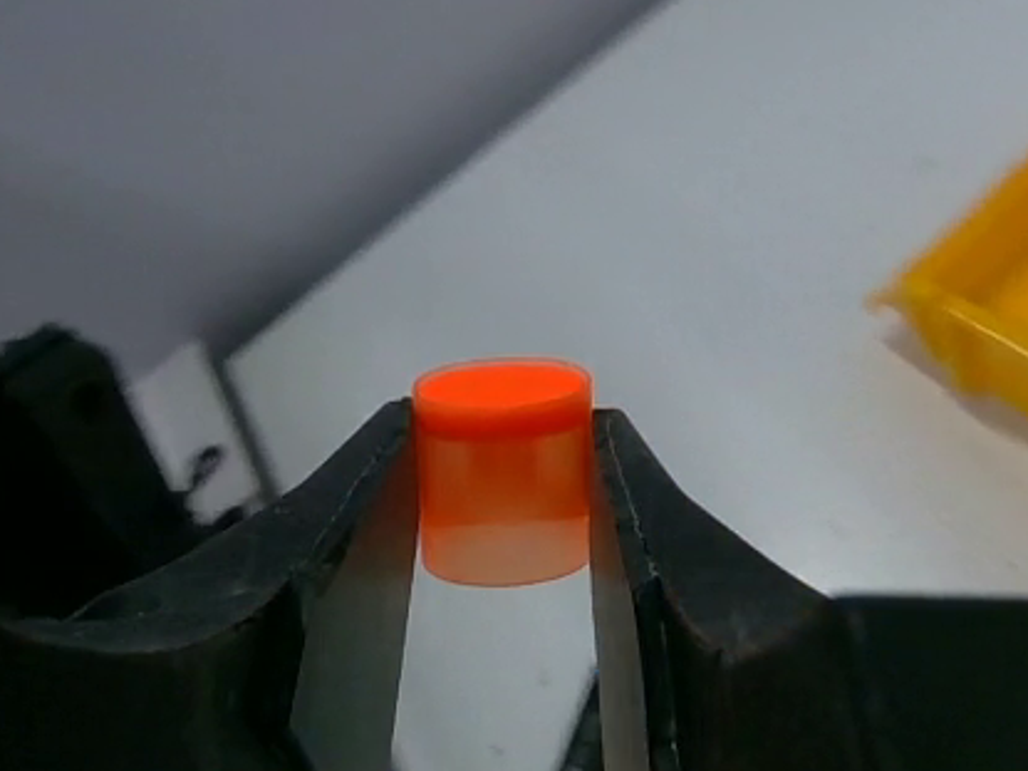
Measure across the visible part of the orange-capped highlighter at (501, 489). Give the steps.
Actual size: about 3.2 cm
Opposite edges: (501, 360), (501, 586)
Apparent size = 586 - 360 = 226 px
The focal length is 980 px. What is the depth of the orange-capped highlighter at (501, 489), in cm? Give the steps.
Distance = focal length * actual size / apparent size = 980 * 3.2 / 226 = 13.9 cm
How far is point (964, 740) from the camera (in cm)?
3.1
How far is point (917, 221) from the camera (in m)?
0.55
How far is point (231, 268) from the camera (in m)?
0.78
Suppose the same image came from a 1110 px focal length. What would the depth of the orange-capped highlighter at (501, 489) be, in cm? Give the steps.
Distance = focal length * actual size / apparent size = 1110 * 3.2 / 226 = 15.7 cm
